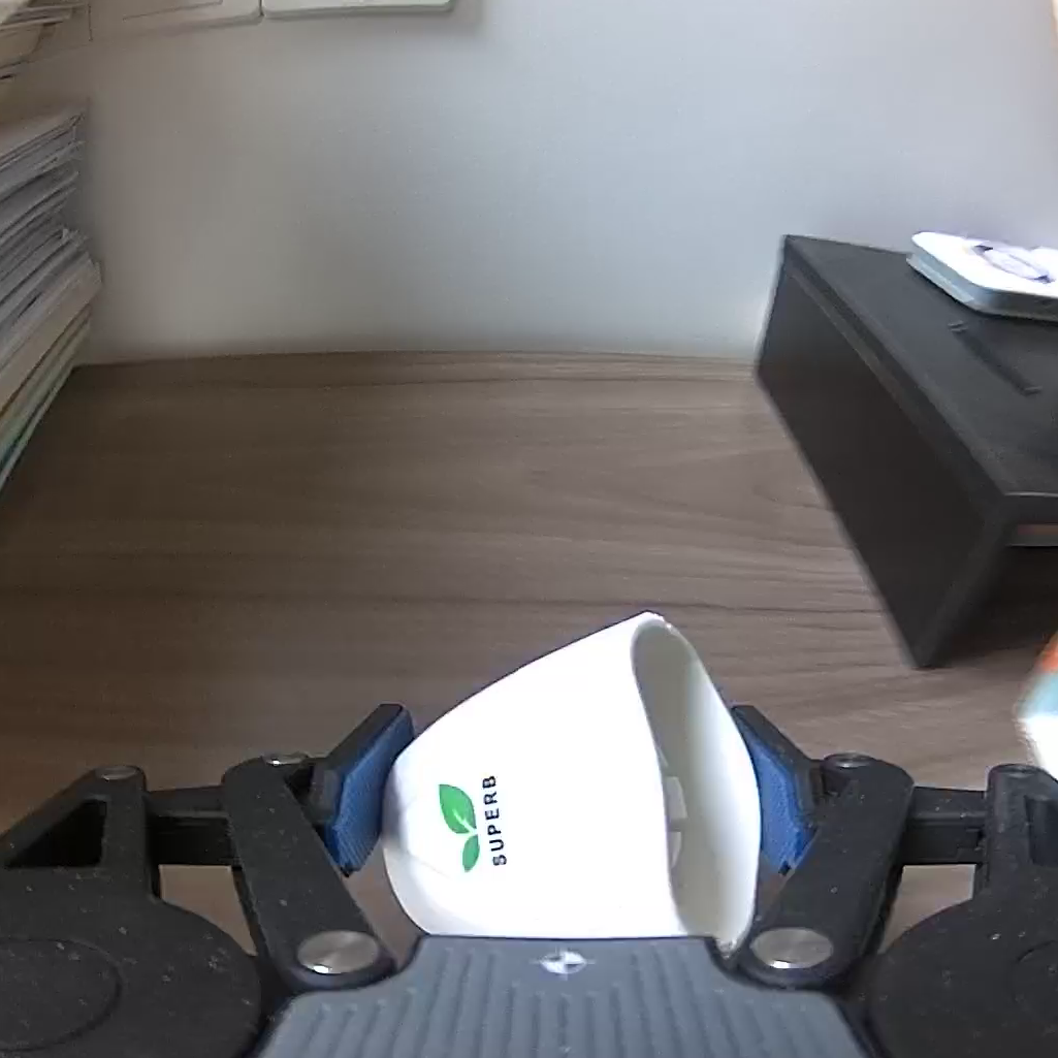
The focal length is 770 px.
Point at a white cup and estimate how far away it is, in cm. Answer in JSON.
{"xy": [585, 798], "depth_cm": 9.9}
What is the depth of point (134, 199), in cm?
29.9
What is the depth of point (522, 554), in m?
0.264
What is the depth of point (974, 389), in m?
0.234
